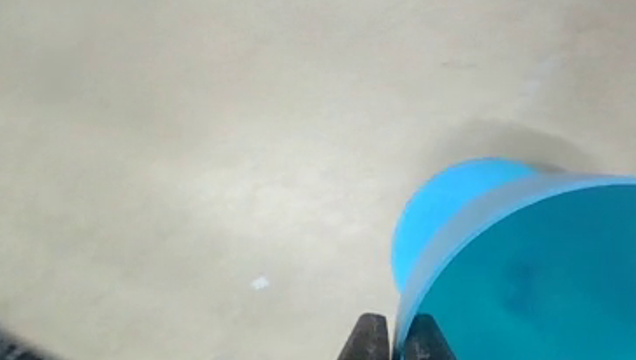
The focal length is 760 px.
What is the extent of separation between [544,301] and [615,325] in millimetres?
17

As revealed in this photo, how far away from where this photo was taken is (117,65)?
380 mm

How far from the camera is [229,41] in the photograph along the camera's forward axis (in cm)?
35.3

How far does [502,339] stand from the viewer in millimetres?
167

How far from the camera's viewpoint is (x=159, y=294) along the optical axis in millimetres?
395

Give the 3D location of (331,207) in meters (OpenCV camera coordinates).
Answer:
(0.007, 0.013, 0.347)

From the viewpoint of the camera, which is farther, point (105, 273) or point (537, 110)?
point (105, 273)

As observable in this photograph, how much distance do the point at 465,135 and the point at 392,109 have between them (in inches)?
1.33

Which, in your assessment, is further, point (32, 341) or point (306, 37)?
point (32, 341)

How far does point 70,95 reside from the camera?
15.52 inches

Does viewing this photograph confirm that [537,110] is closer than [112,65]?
Yes

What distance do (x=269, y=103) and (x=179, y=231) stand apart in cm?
8.2

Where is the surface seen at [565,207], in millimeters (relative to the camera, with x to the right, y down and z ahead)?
(54, 6, 161)

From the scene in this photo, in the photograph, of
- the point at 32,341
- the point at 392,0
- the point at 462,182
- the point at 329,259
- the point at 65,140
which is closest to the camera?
the point at 462,182

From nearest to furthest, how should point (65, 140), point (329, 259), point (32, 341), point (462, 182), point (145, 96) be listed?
point (462, 182) < point (329, 259) < point (145, 96) < point (65, 140) < point (32, 341)

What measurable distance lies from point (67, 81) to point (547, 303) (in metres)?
0.295

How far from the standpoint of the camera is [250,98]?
0.354 m

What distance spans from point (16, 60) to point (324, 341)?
0.684ft

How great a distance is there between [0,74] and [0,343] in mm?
150

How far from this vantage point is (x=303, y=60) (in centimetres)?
34.0

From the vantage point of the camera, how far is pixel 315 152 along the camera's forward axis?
34.6 cm

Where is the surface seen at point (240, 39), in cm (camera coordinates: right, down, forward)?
(-3.3, -6.2, 35.1)

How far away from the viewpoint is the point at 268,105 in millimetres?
351
